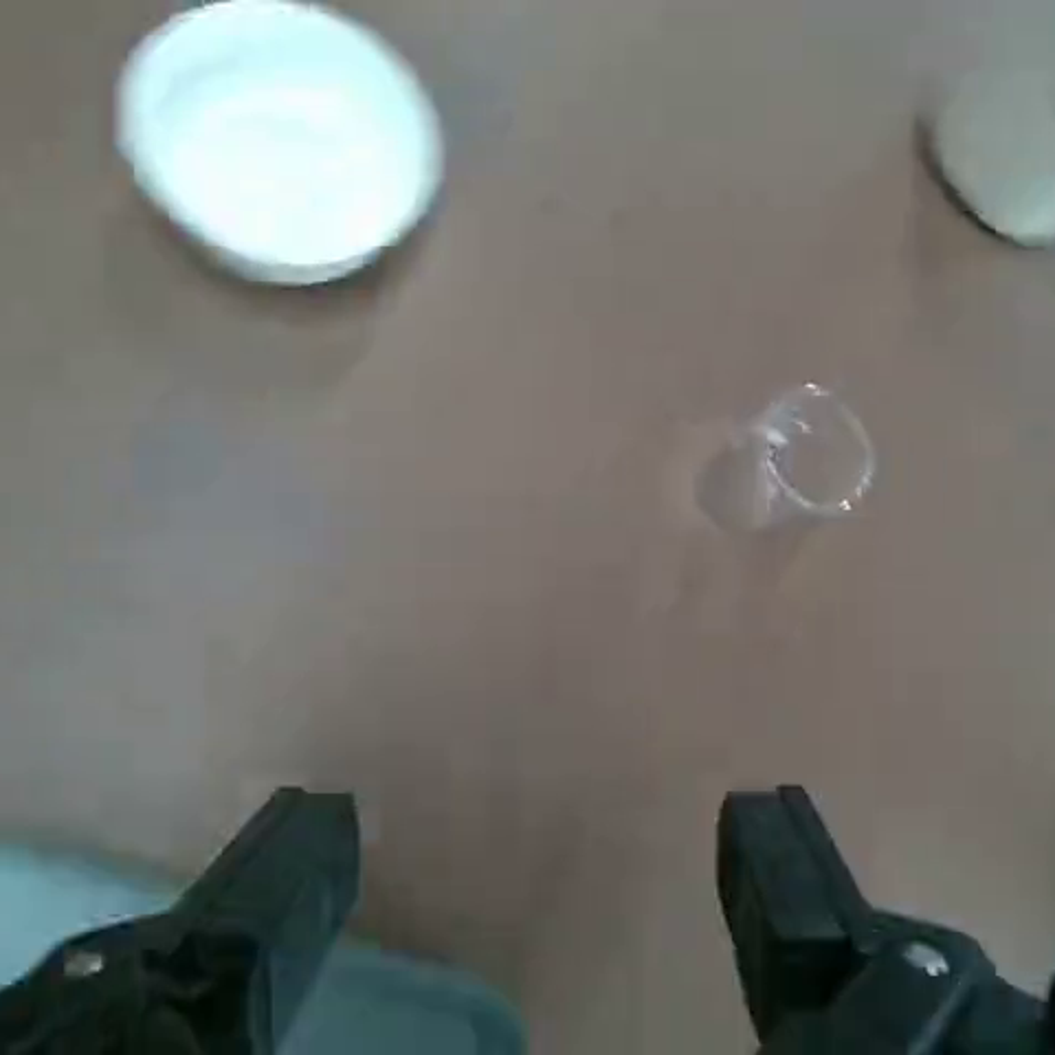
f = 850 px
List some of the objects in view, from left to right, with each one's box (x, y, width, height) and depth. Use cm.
1. white bowl: [116, 0, 326, 286], 38.9 cm
2. clear plastic cup: [699, 382, 176, 148], 47.0 cm

